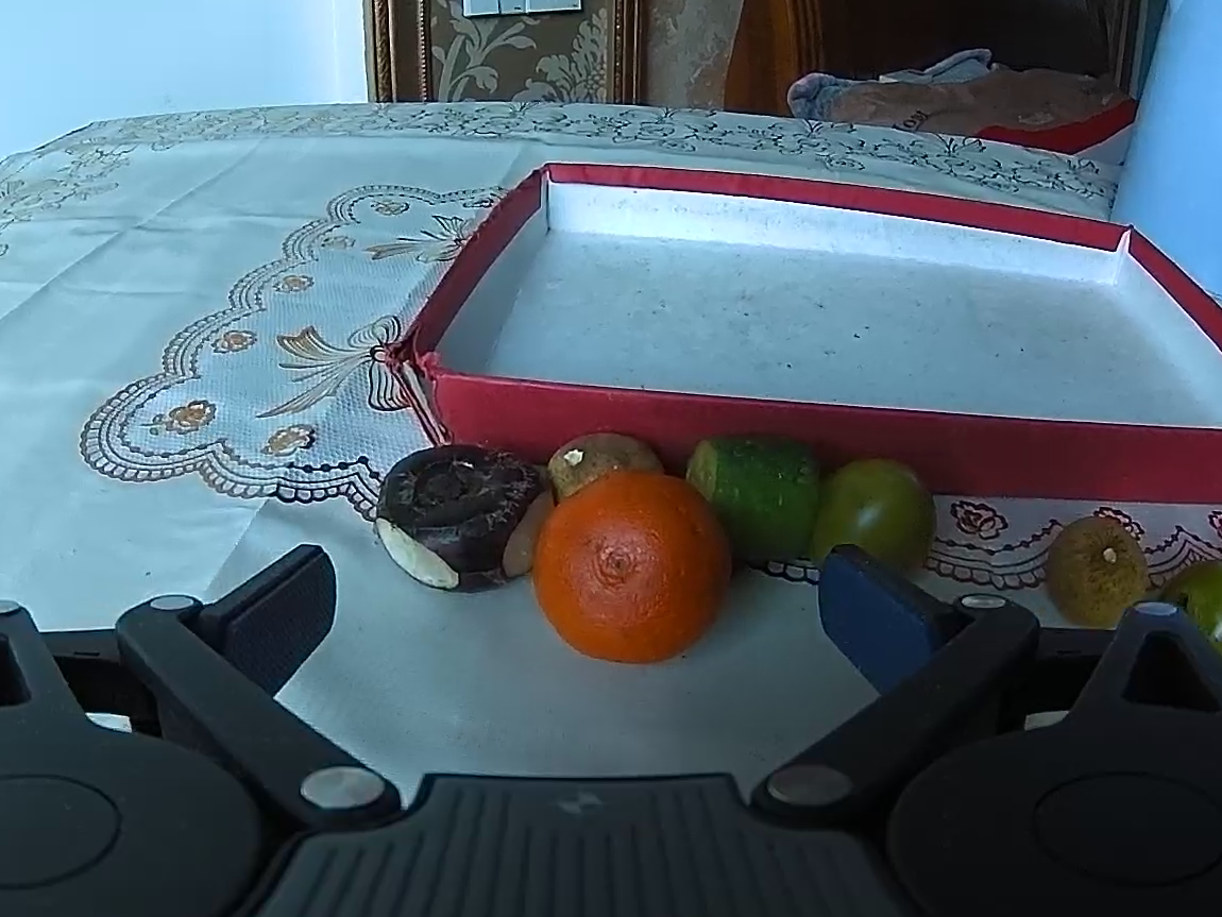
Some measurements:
For the orange at (630, 564) to get to the green round fruit at (872, 508), it must be dragged across the image to the right.
If the orange at (630, 564) were picked up and set down at the red tray at (883, 443), it would have traveled across the image to the right.
The position of the red tray at (883, 443), relative to the green chunk at (754, 494) in the camera's left/right, up/down and forward/back directions, is 4 cm to the right, 1 cm up and 2 cm forward.
